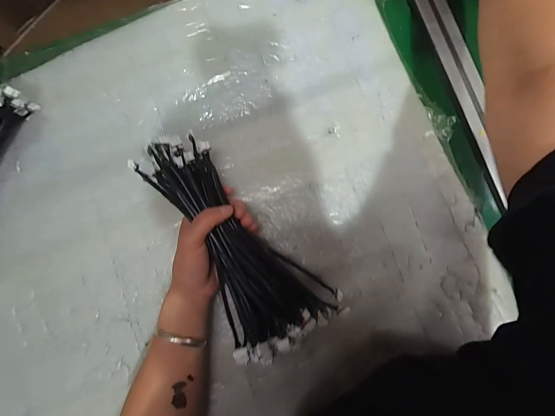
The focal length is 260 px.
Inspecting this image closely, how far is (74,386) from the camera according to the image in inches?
12.41

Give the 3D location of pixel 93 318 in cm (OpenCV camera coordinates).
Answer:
(-22.4, 13.4, 32.0)

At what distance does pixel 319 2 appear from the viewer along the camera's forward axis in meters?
0.357

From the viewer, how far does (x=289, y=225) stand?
0.332 meters

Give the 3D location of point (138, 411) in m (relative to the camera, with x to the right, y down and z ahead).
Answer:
(-0.137, 0.200, 0.259)

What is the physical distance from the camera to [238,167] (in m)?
0.333

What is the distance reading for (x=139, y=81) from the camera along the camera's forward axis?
0.352m

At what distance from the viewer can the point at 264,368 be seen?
1.059 feet

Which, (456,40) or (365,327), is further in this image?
(456,40)

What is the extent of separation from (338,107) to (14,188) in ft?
1.408

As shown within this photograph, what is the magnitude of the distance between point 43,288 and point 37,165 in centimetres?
15.6

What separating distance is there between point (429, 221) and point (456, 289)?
0.088 metres

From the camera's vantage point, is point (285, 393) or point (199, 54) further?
point (199, 54)

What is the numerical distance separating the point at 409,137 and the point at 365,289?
0.661 ft

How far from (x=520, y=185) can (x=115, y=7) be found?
1.155 m

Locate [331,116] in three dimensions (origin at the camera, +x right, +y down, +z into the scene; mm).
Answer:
(71, -120, 344)

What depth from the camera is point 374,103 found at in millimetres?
341

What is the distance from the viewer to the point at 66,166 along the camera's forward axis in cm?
34.6

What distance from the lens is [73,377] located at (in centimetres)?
31.9

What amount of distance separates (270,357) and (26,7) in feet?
4.987
